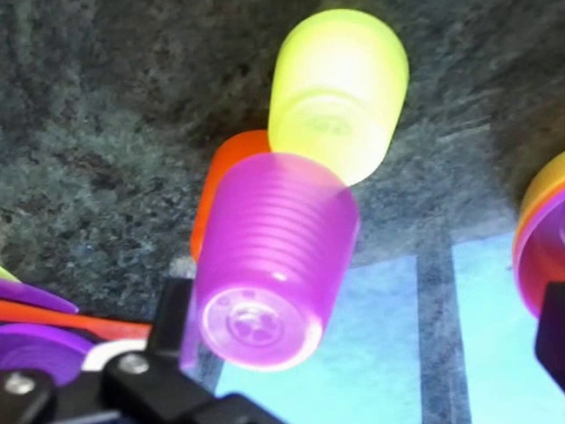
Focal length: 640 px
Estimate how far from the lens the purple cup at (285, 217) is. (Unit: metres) 0.272 m.
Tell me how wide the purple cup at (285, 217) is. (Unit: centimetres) 6.2 cm.
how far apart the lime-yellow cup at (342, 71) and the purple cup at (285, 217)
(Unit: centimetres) 7.9 cm.
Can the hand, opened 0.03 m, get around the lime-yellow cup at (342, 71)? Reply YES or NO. NO.
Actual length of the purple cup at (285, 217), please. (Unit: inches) 3.9 in.
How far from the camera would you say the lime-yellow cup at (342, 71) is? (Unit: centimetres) 29.9 cm.
